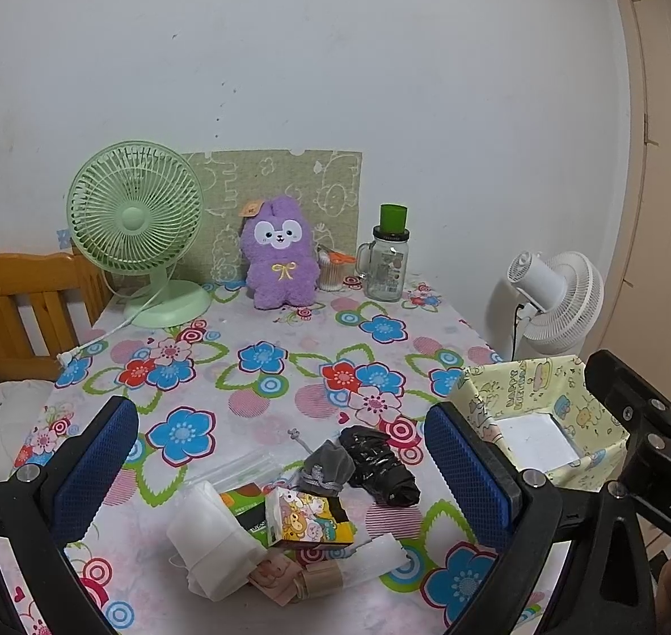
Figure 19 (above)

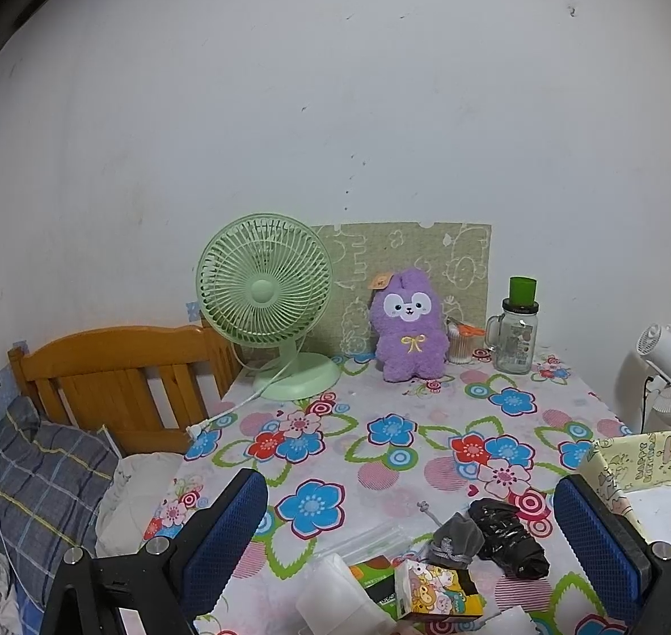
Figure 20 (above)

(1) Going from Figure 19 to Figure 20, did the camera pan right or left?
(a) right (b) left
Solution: b
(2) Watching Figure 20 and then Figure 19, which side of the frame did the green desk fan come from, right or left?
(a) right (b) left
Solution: a
